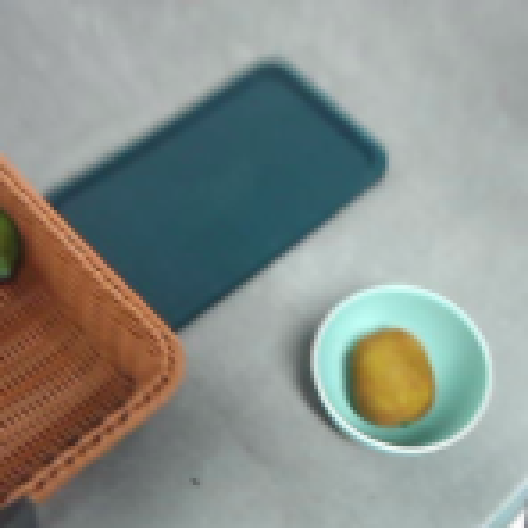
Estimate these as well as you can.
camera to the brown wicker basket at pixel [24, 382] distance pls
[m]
0.468 m

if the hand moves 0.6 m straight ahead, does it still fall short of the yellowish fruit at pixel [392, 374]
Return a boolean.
False

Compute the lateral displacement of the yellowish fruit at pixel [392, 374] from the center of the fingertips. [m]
Right 0.071 m

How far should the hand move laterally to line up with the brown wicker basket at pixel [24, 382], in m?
Left 0.184 m

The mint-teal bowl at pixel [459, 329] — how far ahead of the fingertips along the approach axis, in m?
0.333 m

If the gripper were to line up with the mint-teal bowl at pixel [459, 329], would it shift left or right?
Right

